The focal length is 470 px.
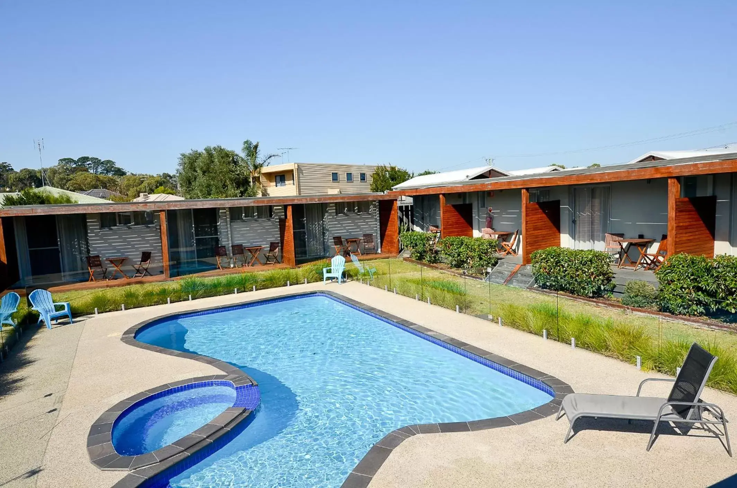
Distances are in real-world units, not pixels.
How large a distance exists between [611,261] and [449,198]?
29.3 feet

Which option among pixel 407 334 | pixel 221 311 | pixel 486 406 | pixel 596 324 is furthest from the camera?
pixel 221 311

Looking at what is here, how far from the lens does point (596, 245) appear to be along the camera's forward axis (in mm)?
14195

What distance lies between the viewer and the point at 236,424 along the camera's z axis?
584cm

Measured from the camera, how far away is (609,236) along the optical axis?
1288 cm

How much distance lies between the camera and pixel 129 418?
6.15 meters

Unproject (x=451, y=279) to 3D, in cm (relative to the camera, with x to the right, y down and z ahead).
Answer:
(234, 99, 1320)

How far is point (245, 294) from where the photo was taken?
45.3ft

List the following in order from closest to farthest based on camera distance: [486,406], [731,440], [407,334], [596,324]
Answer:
[731,440] < [486,406] < [596,324] < [407,334]

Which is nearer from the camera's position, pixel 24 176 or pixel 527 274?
pixel 527 274

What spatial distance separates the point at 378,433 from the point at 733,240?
390 inches

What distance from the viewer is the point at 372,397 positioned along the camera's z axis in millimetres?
6961

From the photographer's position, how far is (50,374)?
7.56m

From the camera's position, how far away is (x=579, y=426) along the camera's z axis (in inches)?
201

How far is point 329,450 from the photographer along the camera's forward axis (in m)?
5.52

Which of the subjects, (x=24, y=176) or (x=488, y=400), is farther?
(x=24, y=176)

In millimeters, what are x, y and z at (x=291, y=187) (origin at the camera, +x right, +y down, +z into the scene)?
(-5631, -4169, 34438)

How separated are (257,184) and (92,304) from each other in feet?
90.6

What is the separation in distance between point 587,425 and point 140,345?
26.0 ft

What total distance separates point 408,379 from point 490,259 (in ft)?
27.3

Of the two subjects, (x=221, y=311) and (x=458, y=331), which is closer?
(x=458, y=331)

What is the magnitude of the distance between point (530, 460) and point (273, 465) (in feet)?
8.95

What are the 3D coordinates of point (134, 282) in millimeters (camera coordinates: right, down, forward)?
(-7839, 1300, 15719)
